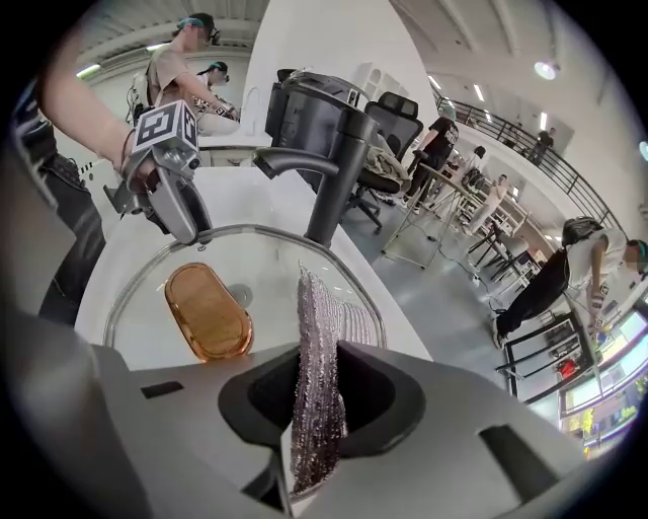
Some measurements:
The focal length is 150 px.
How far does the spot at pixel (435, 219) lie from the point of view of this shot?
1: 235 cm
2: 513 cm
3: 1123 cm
1

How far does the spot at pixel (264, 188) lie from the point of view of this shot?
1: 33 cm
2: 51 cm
1

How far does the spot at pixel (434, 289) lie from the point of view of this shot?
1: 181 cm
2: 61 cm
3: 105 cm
3

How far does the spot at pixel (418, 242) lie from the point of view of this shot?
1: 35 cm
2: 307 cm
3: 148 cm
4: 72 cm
3

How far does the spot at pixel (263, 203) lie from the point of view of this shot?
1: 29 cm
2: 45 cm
1

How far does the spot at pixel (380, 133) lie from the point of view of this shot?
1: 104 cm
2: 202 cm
1

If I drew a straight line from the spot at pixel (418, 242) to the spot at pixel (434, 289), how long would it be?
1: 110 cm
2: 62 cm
2

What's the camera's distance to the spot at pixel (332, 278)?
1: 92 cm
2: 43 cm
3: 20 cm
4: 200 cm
3

